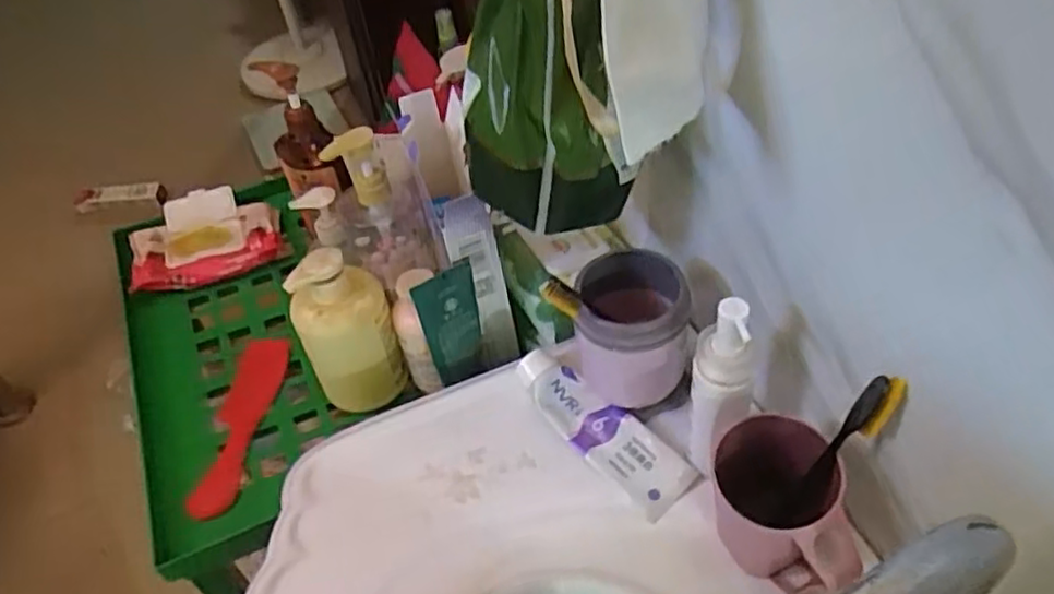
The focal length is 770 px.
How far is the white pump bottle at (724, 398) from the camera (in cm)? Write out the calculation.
Edge pixels: (739, 297), (708, 477)
True span ≈ 12.5 cm
Apparent span = √((739 - 708)² + (477 - 297)²) = 183 px
Depth = focal length · true span / apparent span = 770 · 12.5 / 183 = 52.6 cm
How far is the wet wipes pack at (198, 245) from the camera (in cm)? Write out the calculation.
Edge pixels: (129, 275), (280, 217)
True span ≈ 20.4 cm
Apparent span = √((280 - 129)² + (275 - 217)²) = 162 px
Depth = focal length · true span / apparent span = 770 · 20.4 / 162 = 97.0 cm
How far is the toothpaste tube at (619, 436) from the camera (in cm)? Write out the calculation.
Edge pixels: (526, 356), (677, 500)
True span ≈ 16.9 cm
Apparent span = √((677 - 526)² + (500 - 356)²) = 209 px
Depth = focal length · true span / apparent span = 770 · 16.9 / 209 = 62.3 cm
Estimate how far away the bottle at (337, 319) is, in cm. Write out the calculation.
Edge pixels: (319, 247), (373, 410)
True span ≈ 16.3 cm
Apparent span = √((373 - 319)² + (410 - 247)²) = 172 px
Depth = focal length · true span / apparent span = 770 · 16.3 / 172 = 73.0 cm
